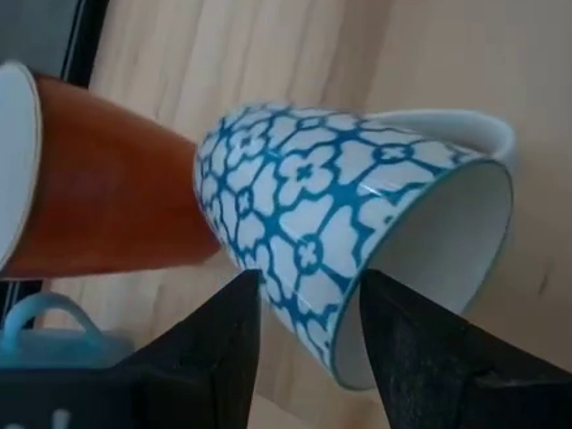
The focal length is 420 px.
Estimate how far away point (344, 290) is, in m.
0.10
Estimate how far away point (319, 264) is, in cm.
11.2
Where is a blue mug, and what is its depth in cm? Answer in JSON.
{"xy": [13, 347], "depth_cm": 22.5}
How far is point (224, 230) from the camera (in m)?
0.15
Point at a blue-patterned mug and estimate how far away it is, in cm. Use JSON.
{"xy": [335, 192], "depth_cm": 11.6}
